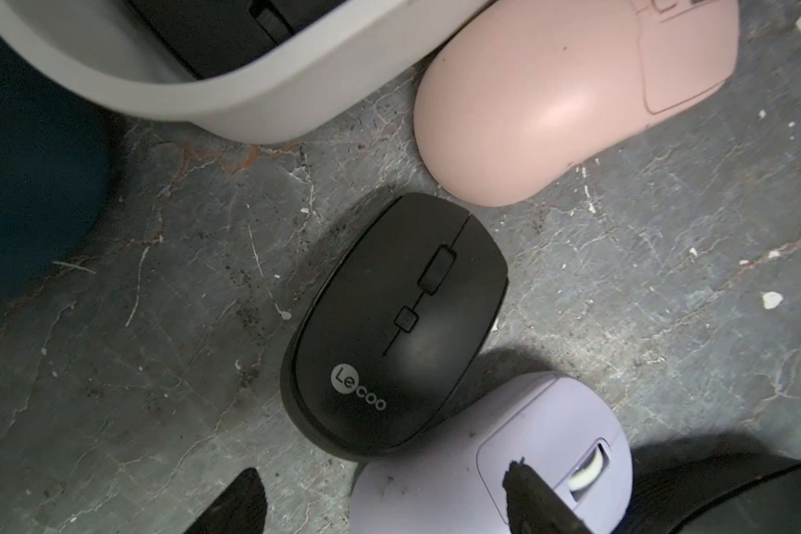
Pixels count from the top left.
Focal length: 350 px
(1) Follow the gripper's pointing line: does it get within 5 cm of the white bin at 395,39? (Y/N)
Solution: N
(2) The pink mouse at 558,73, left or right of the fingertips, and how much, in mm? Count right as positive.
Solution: +51
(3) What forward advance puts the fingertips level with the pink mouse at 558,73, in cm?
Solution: 5.8
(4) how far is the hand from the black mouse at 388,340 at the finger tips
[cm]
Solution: 4.2
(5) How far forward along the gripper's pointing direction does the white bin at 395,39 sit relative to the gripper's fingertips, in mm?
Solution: 56
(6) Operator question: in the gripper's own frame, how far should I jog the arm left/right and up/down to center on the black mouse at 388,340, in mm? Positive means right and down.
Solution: (+1, -24)
